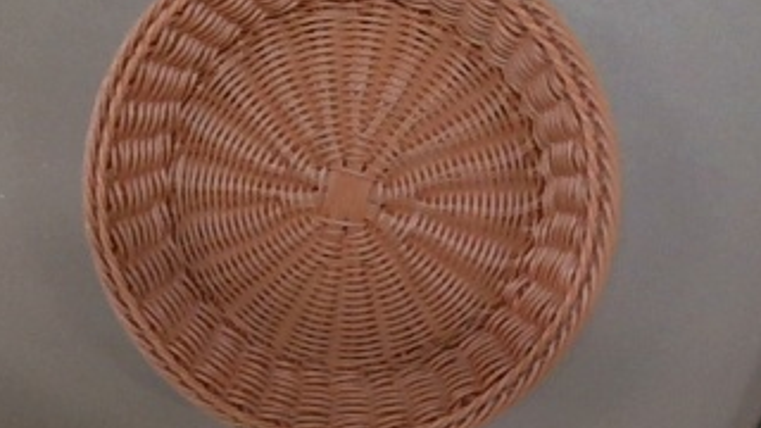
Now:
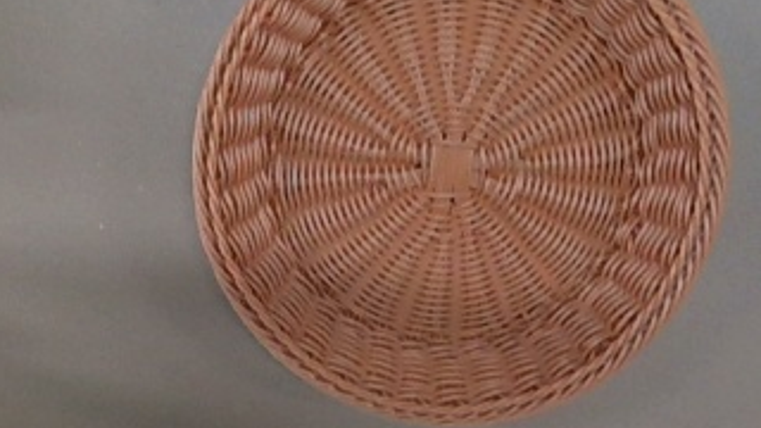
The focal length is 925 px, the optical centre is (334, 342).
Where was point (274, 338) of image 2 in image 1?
[143, 336]
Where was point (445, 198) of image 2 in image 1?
[338, 225]
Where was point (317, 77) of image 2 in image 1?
[228, 83]
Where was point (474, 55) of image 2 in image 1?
[386, 88]
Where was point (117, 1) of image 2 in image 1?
out of view
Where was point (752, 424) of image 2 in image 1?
out of view
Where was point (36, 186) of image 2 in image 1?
out of view
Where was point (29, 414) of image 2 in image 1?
out of view
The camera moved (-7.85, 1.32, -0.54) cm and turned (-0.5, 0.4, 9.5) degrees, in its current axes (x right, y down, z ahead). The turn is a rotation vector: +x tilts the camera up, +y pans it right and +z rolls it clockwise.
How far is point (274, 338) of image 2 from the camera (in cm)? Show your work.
Match in image 1: (143, 336)
Lens distortion: small
Without the rotation = (143, 336) rotated by (0.5, -0.4, -9.5) degrees = (137, 360)
Parallax in x = 137 − 274 = -137 px
Pixels from centre = 137 − 334 = -197 px
Depth = (focal length × move right − pixels from centre × move ahead) ÷ parallax = (925 × (-7.85) − (-197) × (-0.54)) ÷ (-137) = (-7261.25 − 106.38) ÷ (-137) = -7367.63 ÷ (-137) = 53.8 cm
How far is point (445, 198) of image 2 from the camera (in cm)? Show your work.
Match in image 1: (338, 225)
Lens distortion: small
Without the rotation = (338, 225) rotated by (0.5, -0.4, -9.5) degrees = (312, 218)
Parallax in x = 312 − 445 = -133 px
Pixels from centre = 312 − 334 = -22 px
Depth = (focal length × move right − pixels from centre × move ahead) ÷ parallax = (925 × (-7.85) − (-22) × (-0.54)) ÷ (-133) = (-7261.25 − 11.88) ÷ (-133) = -7273.13 ÷ (-133) = 54.7 cm
